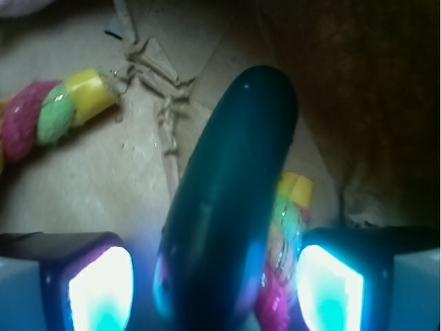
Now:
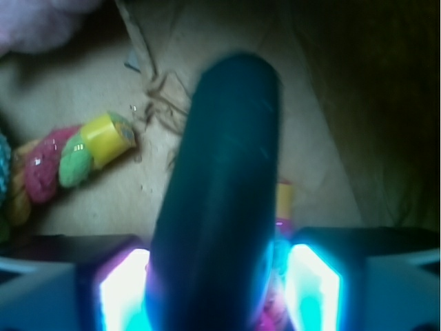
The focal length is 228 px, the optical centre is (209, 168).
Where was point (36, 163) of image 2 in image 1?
[16, 110]
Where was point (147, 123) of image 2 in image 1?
[128, 85]
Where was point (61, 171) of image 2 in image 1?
[41, 122]
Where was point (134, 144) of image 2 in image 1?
[117, 101]
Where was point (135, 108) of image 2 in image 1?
[115, 71]
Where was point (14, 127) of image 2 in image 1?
out of view
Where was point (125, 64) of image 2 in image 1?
[105, 31]
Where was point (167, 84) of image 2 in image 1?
[149, 48]
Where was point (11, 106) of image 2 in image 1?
out of view
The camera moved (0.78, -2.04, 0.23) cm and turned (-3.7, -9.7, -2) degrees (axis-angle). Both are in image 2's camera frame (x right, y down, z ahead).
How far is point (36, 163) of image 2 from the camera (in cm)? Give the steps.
Same point in image 1: (16, 110)
Lens distortion: too large to triangulate
Depth ≈ 6.6 cm
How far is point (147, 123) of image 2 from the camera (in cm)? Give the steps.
Same point in image 1: (128, 85)
Lens distortion: small
Corrected for the turn = (128, 85) rotated by (3.7, 9.7, 2) degrees = (171, 70)
Disparity in y = 70 − 123 = -53 px
Pixels from centre = 70 − 168 = -98 px
Depth = (focal length × move down − pixels from centre × move ahead) / disparity = (228 × (-2.04) − (-98) × 0.23) / (-53) = (-465.12 − (-22.54)) / (-53) = -442.58 / (-53) = 8.4 cm
